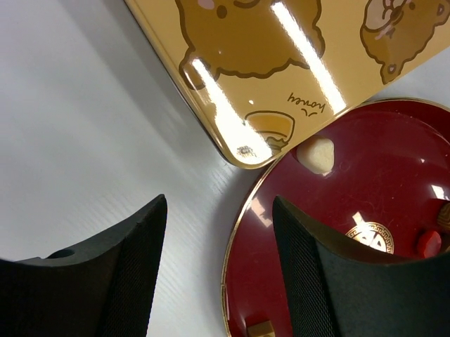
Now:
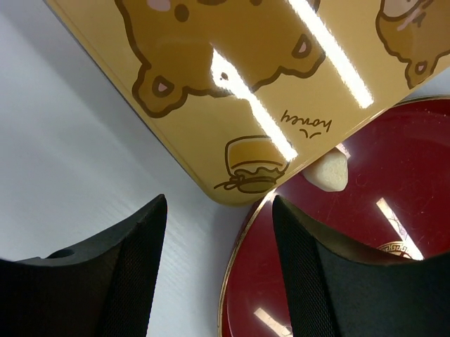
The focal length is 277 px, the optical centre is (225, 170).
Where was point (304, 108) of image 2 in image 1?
[306, 92]
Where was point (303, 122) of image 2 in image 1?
[304, 103]
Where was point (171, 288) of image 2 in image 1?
[179, 252]
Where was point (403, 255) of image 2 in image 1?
[376, 234]
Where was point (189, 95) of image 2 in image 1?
[221, 74]
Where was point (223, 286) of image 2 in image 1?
[228, 247]
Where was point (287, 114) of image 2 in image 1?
[292, 96]
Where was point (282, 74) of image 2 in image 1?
[290, 64]
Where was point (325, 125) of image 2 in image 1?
[320, 107]
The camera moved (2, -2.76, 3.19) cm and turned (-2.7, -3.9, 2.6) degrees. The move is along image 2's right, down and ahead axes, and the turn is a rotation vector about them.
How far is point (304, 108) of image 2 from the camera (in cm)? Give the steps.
Same point in image 1: (306, 92)
Lens distortion: small
Without the rotation = (306, 92) rotated by (2.7, 3.9, -2.6) degrees = (324, 72)
Shift in y = 72 − 108 = -36 px
Pixels from centre = 72 − 170 = -98 px
Depth = (focal length × move down − pixels from centre × move ahead) / shift = (277 × (-2.76) − (-98) × 3.19) / (-36) = (-764.52 − (-312.62)) / (-36) = -451.9 / (-36) = 12.6 cm
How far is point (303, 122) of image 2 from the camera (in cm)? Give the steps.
Same point in image 1: (304, 103)
Lens distortion: small
Without the rotation = (304, 103) rotated by (2.7, 3.9, -2.6) degrees = (322, 83)
Shift in y = 83 − 122 = -39 px
Pixels from centre = 83 − 170 = -87 px
Depth = (focal length × move down − pixels from centre × move ahead) / shift = (277 × (-2.76) − (-87) × 3.19) / (-39) = (-764.52 − (-277.53)) / (-39) = -486.99 / (-39) = 12.5 cm
